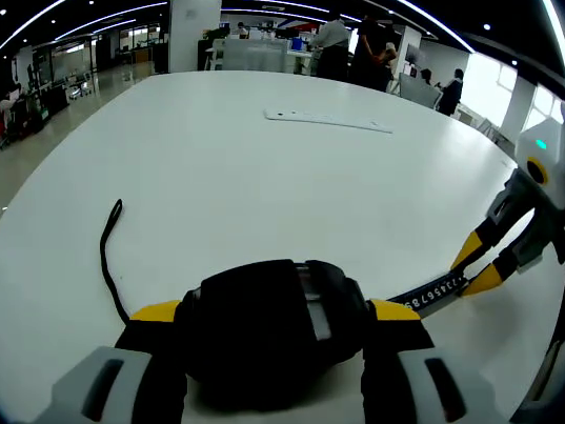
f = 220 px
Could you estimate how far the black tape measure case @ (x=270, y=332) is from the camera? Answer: 2.4 in
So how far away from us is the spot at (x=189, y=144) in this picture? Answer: 11.1 in
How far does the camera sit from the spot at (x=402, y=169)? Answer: 12.5 in
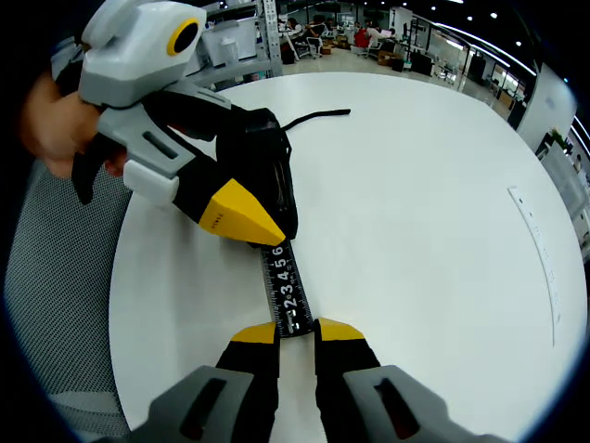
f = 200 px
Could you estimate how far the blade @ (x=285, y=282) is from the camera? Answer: 4.8 in
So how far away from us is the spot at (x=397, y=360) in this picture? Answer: 3.8 in
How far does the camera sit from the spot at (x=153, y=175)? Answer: 3.0 in
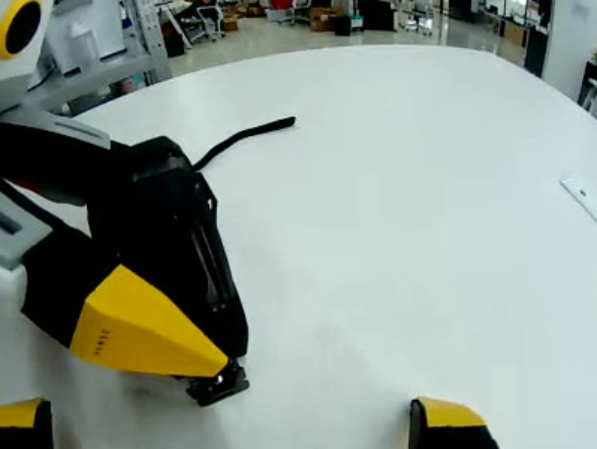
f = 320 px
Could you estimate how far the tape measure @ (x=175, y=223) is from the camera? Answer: 3.8 in
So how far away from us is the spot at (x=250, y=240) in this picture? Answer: 7.2 in
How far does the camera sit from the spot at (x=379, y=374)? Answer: 5.1 in
